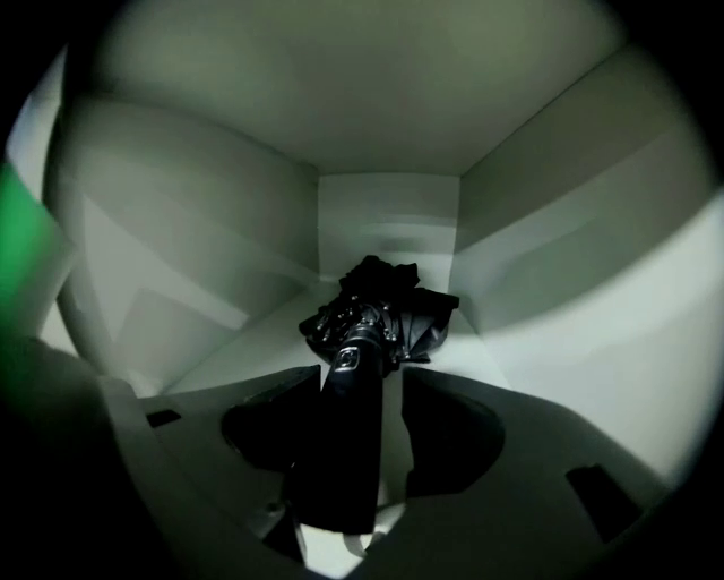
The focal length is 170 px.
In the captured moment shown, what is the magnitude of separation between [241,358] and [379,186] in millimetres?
348

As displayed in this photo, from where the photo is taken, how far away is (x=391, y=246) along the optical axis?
32.8cm

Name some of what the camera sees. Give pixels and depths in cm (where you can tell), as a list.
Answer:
- folded black umbrella [380,310]
- compartment floor [261,341]: 18.5 cm

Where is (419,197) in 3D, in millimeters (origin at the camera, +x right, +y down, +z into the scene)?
(105, -168, 290)

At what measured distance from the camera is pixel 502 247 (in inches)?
5.81

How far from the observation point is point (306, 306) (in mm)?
272

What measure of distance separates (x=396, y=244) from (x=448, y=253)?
0.10 m

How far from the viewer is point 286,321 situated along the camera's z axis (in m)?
0.23

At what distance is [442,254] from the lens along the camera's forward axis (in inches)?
12.21

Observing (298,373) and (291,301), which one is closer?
(298,373)

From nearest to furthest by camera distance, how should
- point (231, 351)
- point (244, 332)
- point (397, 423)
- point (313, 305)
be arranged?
point (397, 423) < point (231, 351) < point (244, 332) < point (313, 305)

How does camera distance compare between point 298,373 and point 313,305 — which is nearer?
point 298,373

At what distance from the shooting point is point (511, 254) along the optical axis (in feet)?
0.43

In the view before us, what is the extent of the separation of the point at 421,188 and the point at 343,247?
0.19 m

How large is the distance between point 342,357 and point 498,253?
0.19 m

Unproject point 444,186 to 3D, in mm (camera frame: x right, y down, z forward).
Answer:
(151, -188, 273)

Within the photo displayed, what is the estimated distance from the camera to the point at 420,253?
12.57 inches

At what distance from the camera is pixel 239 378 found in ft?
0.43
